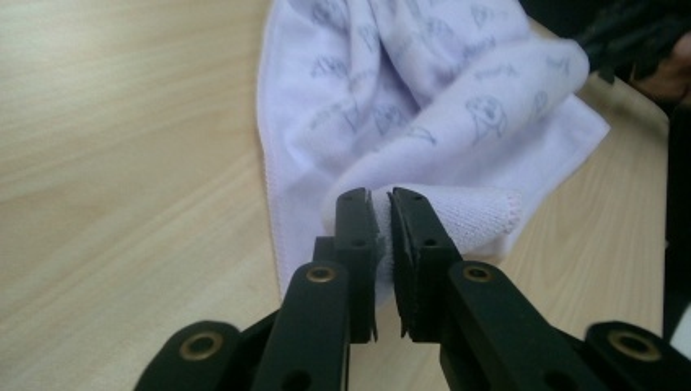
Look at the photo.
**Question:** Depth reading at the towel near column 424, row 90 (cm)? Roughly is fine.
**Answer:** 22

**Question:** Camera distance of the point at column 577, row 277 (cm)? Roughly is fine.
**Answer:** 21

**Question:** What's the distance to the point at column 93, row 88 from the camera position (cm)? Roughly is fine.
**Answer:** 17

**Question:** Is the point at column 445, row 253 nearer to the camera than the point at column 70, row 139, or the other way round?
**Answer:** point at column 445, row 253

